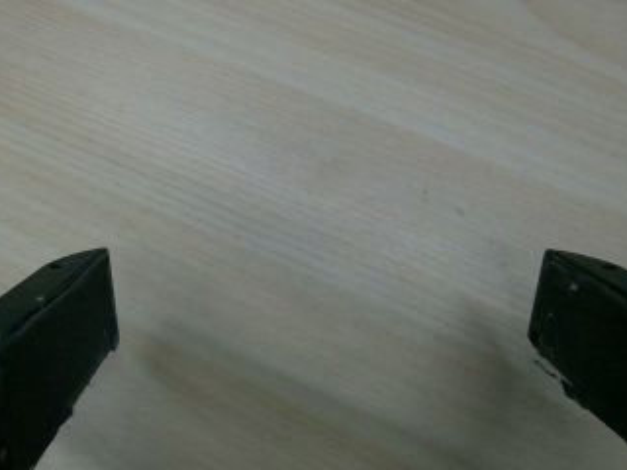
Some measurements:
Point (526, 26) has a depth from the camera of 14.1 cm.
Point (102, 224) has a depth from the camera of 11.2 cm.
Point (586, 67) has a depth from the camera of 13.6 cm.
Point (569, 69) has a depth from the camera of 13.6 cm.
